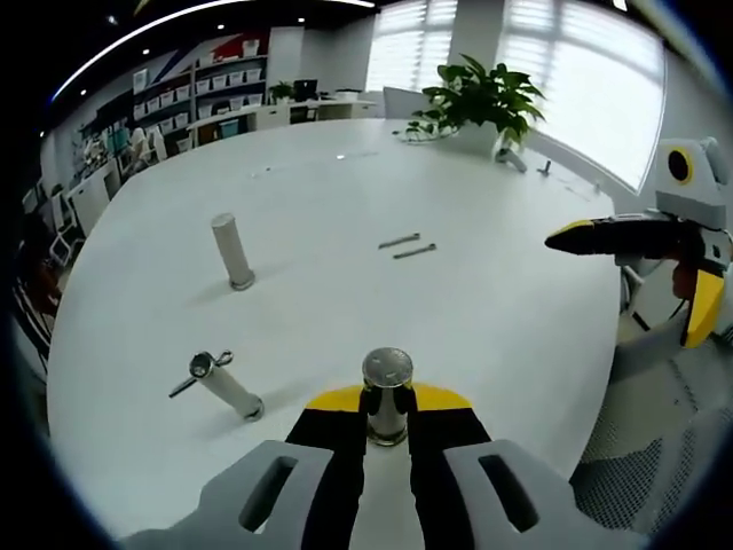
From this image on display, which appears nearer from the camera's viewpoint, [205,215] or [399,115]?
[205,215]

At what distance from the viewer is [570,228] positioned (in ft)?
0.482

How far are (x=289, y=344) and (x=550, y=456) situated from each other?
0.209 meters

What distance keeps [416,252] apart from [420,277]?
0.036 m

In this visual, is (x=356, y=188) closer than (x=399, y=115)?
Yes

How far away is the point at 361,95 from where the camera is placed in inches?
132.65

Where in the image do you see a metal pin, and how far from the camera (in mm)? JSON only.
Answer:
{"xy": [388, 369], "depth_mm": 92}

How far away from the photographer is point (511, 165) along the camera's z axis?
0.691 m

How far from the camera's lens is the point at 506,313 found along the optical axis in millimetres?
202

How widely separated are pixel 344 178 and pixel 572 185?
1.040 meters

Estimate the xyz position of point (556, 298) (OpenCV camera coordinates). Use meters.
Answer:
(0.196, 0.021, 0.225)

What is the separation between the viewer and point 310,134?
2.121 feet

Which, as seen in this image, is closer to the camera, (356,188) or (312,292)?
(312,292)

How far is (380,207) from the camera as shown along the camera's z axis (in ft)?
1.017

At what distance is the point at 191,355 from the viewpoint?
0.442 feet

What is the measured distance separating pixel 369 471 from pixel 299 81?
3972 mm

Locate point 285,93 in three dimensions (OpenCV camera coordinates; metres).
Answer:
(-1.228, -2.365, 2.220)

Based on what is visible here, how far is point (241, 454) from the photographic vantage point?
98 mm
